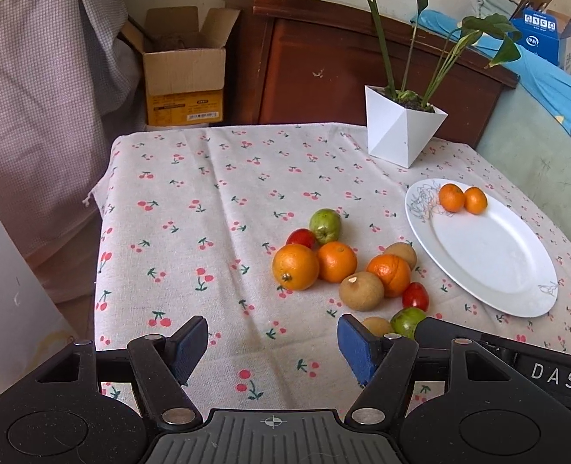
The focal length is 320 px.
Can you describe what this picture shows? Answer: Black gripper fingers reach over a table with a speckled cloth, where small round orange, red, green and tan items lie near a white plate and a potted plant.
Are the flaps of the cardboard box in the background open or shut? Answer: Open
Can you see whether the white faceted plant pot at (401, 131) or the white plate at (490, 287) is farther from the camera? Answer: The white faceted plant pot.
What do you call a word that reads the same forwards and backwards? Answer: It is called a palindrome.
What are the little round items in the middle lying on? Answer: They are lying on a white tablecloth with red speckles.
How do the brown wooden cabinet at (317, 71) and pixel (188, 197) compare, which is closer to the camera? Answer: Pixel (188, 197).
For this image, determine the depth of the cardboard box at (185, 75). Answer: 17.1 inches.
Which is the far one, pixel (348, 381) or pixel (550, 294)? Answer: Pixel (550, 294).
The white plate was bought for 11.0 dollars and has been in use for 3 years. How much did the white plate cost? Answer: The white plate cost 11.0 dollars.
